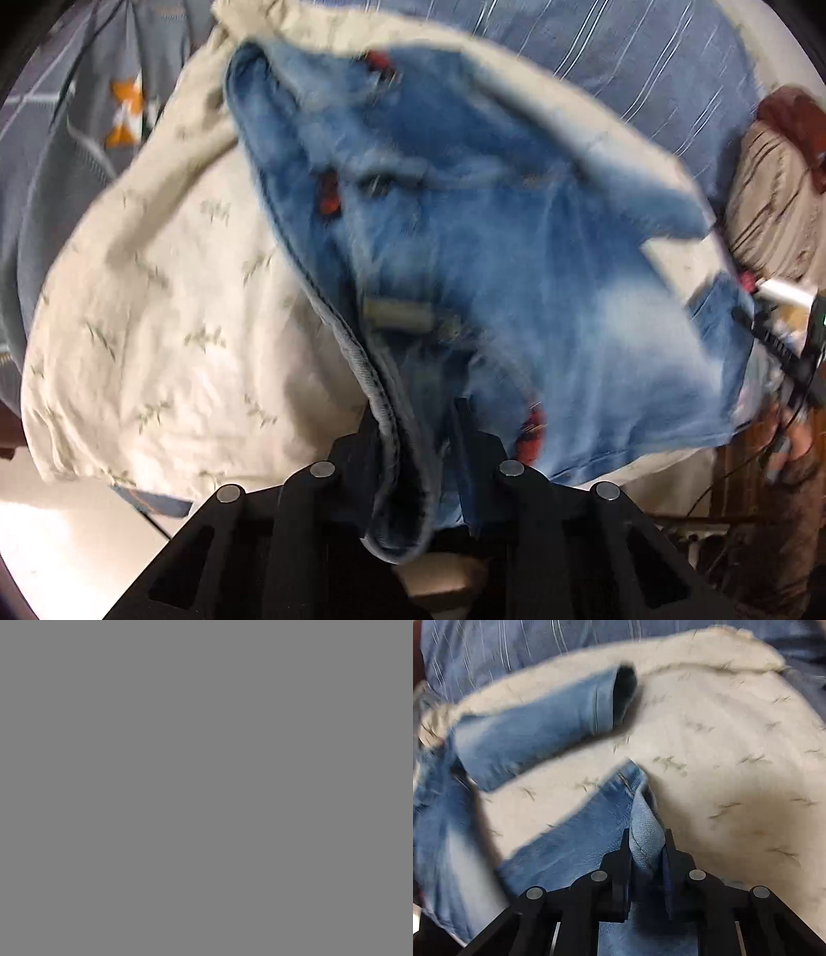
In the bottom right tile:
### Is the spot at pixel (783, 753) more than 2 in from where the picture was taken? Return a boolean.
true

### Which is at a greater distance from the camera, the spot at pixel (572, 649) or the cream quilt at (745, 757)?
spot at pixel (572, 649)

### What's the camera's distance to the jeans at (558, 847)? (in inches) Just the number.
6.0

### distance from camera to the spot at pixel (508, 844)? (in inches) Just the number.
7.2

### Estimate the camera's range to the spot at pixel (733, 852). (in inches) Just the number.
4.8

